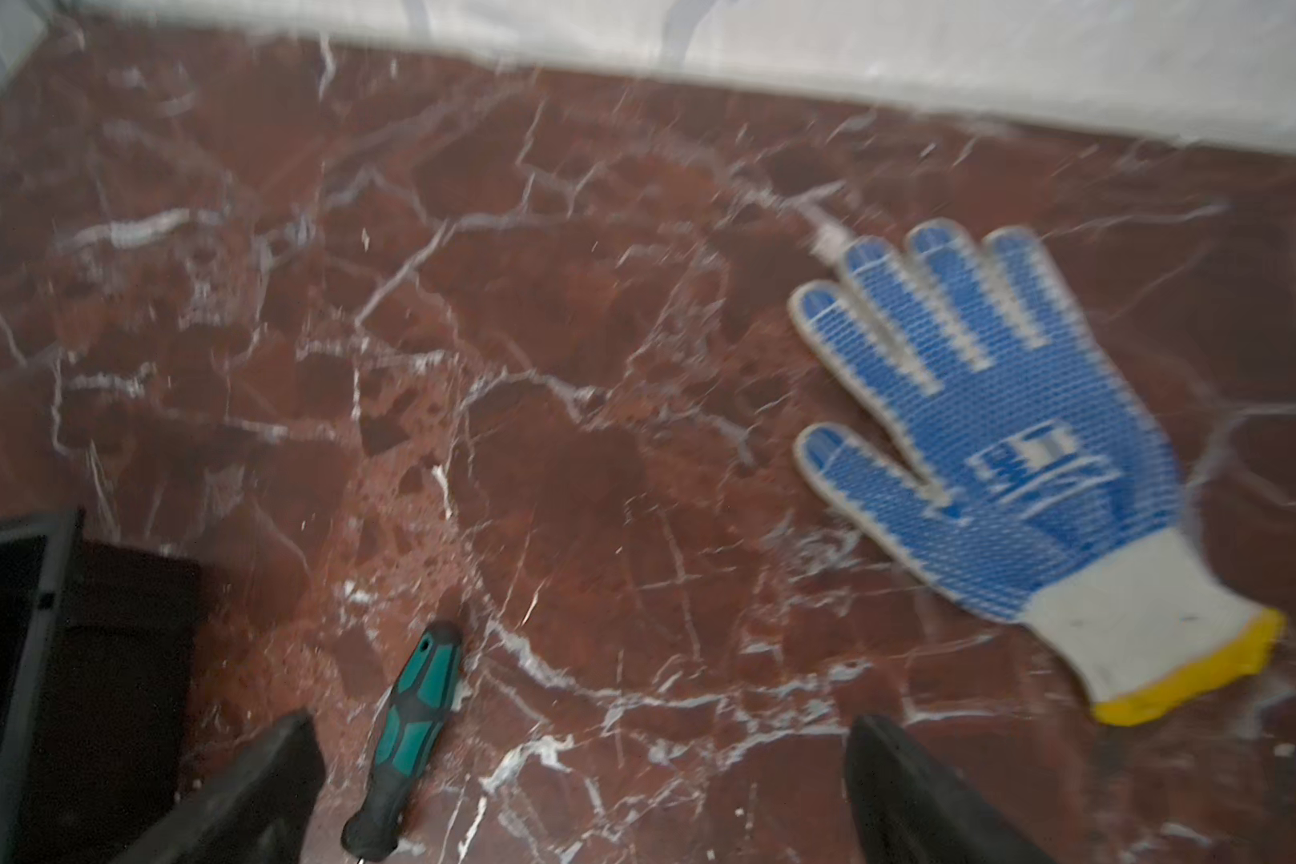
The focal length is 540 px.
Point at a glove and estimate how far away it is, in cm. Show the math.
Location: (1031, 520)
Edge pixels: (884, 549), (1130, 390)
Size in pixels = √((1130 - 884)² + (549 - 390)²) = 293 px
Actual size ≈ 13.2 cm
Depth = focal length · actual size / size in pixels = 540 · 13.2 / 293 = 24.3 cm
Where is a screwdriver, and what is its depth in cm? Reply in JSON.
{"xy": [422, 691], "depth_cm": 22.4}
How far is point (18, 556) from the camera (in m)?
0.224
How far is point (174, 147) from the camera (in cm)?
39.5
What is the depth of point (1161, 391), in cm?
24.6
